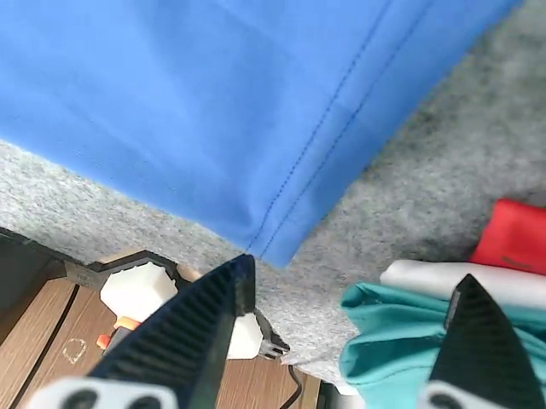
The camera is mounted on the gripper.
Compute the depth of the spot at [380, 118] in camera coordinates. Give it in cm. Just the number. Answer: 11.3
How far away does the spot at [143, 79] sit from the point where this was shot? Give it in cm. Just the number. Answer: 12.5
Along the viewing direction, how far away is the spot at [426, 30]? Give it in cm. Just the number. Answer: 9.2
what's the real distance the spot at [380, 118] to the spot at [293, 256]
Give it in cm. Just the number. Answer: 7.7
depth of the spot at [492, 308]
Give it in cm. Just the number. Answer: 10.0
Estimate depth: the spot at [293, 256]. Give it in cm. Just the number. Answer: 16.9
